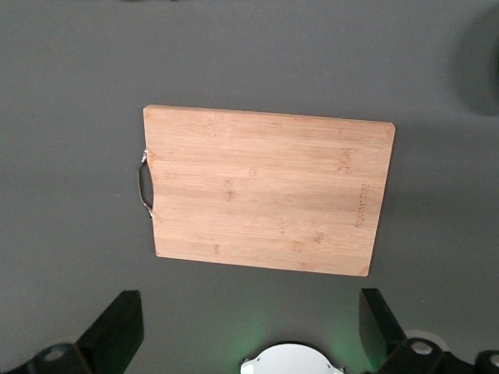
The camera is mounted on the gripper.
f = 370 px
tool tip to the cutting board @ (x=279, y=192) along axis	35.9 centimetres
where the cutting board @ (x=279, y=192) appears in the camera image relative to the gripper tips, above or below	above
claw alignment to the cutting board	1.6 centimetres to the right, 0.4 centimetres up
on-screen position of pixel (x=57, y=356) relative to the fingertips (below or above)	below
